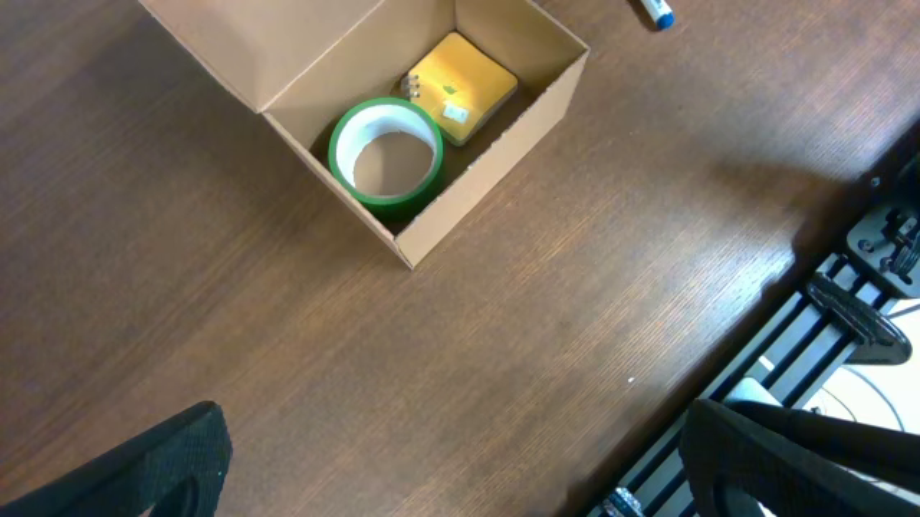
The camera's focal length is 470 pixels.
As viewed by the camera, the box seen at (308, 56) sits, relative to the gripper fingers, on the left.
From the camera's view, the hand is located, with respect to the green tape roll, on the right.
